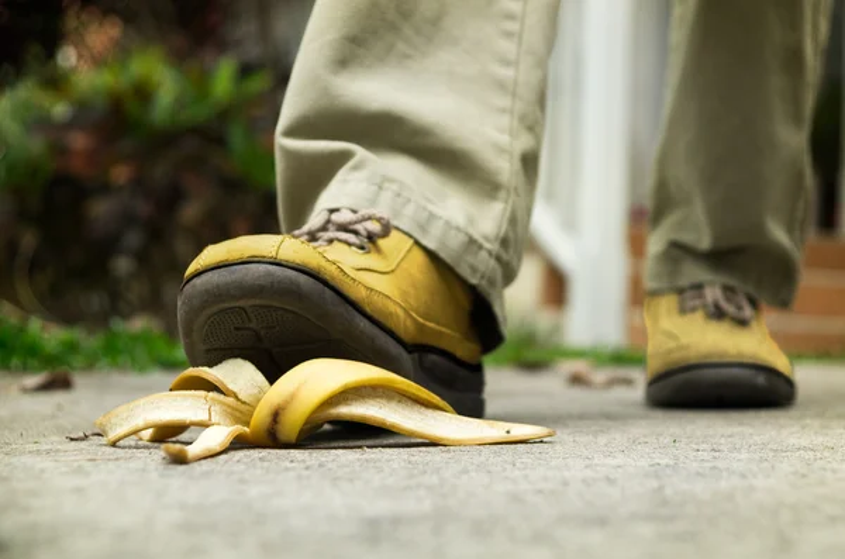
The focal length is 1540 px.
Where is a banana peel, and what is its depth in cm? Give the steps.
Pixel: (293, 410)
Edges: (99, 418), (551, 431)
Size in the image = sqrt((551 - 99)^2 + (431 - 418)^2) = 452 px
Physical size: about 27.1 cm
Distance from the camera = focal length * physical size / size in the image = 1540 * 27.1 / 452 = 92.3 cm
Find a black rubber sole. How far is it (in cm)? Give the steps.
Pixel: (304, 330)
Edges: (180, 293), (482, 380)
Size in the image = sqrt((482 - 180)^2 + (380 - 293)^2) = 314 px
Physical size: about 19.6 cm
Distance from the camera = focal length * physical size / size in the image = 1540 * 19.6 / 314 = 96.1 cm
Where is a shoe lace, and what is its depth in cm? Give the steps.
Pixel: (345, 228)
Edges: (292, 233), (392, 225)
Size in the image = sqrt((392 - 292)^2 + (233 - 225)^2) = 100 px
Physical size: about 6.7 cm
Distance from the camera = focal length * physical size / size in the image = 1540 * 6.7 / 100 = 103.2 cm
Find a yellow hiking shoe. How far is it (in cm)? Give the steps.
Pixel: (334, 306)
Edges: (185, 283), (472, 325)
Size in the image = sqrt((472 - 185)^2 + (325 - 283)^2) = 290 px
Physical size: about 18.4 cm
Distance from the camera = focal length * physical size / size in the image = 1540 * 18.4 / 290 = 97.7 cm
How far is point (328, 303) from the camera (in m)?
0.953
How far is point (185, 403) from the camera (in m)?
0.914
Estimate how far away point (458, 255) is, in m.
1.055
